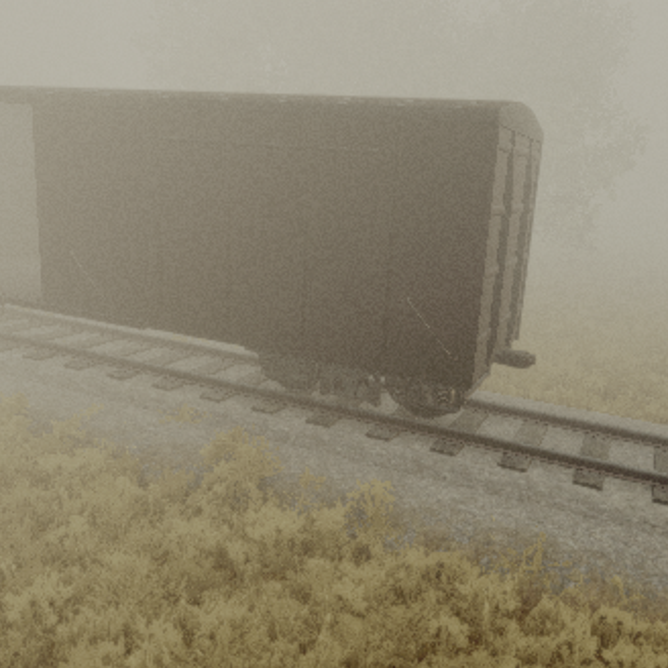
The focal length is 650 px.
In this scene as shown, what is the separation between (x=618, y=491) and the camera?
8489 mm

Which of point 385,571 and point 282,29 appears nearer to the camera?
point 385,571

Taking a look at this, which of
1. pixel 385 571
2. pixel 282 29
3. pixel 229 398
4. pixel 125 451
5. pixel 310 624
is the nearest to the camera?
pixel 310 624

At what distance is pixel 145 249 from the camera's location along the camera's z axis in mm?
10897

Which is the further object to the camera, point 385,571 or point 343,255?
point 343,255

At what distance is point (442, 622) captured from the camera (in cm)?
632

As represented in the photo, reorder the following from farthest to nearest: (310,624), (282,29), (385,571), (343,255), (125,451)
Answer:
(282,29) → (125,451) → (343,255) → (385,571) → (310,624)

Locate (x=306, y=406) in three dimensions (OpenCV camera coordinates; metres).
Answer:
(-0.41, 1.20, 10.96)

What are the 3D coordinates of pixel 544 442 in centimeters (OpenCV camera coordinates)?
(336, 172, 1004)

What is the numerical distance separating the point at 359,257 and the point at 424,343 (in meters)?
1.52

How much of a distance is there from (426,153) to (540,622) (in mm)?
5803

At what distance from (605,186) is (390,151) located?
85.8 feet

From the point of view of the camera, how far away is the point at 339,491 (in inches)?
343

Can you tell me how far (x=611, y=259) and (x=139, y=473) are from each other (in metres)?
34.8

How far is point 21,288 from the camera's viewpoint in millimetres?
13290

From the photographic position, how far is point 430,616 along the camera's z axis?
6.31 metres

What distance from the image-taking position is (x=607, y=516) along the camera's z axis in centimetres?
807

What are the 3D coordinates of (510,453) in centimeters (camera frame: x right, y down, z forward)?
(263, 176, 943)

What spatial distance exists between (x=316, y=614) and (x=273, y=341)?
14.6 feet

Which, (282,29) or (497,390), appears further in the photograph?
(282,29)

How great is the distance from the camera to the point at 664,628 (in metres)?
6.28
